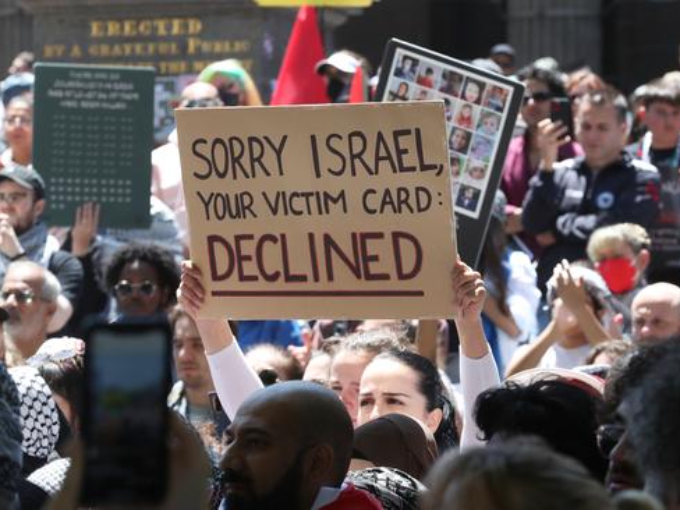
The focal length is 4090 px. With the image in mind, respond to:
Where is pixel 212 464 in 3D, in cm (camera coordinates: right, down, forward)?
(-31, 52, 1005)

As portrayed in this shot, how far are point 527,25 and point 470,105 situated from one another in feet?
79.1

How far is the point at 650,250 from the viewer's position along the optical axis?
19.5m

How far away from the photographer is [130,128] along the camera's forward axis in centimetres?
2075

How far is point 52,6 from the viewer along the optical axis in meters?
27.5

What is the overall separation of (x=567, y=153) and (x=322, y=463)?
13207 mm

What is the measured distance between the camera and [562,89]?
23.5 m

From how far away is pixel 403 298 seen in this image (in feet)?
37.9

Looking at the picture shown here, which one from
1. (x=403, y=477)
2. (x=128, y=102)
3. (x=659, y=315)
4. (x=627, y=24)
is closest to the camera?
(x=403, y=477)

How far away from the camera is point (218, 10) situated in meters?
27.1

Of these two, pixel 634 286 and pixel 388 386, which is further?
pixel 634 286

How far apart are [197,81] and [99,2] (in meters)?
3.45

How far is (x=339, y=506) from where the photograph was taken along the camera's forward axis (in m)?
9.46

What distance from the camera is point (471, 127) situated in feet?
50.3

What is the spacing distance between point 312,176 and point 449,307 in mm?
680

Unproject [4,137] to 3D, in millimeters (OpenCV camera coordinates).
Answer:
(-2074, -729, 25328)

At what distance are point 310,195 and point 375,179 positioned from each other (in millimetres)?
219

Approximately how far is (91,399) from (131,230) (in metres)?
14.9

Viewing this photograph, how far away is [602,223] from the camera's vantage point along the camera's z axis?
19.3 meters

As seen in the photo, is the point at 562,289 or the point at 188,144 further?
the point at 562,289

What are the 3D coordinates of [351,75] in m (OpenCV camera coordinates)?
(0.07, -1.07, 24.36)

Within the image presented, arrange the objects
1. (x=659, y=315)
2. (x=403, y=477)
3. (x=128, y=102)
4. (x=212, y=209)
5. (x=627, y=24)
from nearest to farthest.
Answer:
(x=403, y=477) → (x=212, y=209) → (x=659, y=315) → (x=128, y=102) → (x=627, y=24)

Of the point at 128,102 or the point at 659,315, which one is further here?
the point at 128,102
